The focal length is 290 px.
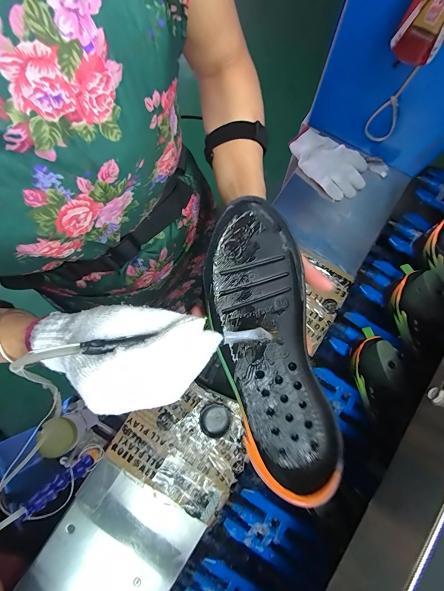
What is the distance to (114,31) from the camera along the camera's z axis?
0.170 metres

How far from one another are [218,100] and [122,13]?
205 mm

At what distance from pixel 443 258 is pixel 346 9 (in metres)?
0.486

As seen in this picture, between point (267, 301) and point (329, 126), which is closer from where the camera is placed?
point (267, 301)

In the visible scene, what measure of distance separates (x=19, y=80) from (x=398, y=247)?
72.5cm

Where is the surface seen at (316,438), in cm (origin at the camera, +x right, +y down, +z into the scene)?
(8.7, 13.1, 27.0)

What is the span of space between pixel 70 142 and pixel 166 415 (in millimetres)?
517

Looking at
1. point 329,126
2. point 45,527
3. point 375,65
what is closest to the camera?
point 375,65

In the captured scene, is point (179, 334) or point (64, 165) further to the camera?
point (179, 334)

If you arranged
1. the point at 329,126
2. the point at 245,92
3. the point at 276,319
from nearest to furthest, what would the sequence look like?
the point at 276,319 → the point at 245,92 → the point at 329,126

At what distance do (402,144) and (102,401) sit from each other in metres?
0.755

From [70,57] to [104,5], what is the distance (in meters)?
0.034

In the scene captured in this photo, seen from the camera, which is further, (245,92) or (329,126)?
(329,126)

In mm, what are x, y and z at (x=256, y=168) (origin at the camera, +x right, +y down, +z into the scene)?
(42, -153, 355)

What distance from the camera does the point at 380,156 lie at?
0.678 m

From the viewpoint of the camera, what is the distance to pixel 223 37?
12.10 inches

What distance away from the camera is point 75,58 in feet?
0.532

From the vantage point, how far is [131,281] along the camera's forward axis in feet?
1.265

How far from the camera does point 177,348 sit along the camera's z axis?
0.770ft

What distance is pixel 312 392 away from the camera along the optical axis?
271 mm

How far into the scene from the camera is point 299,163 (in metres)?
0.670

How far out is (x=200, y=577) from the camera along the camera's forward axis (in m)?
0.557

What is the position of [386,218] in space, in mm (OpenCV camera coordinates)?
(382, -179, 683)
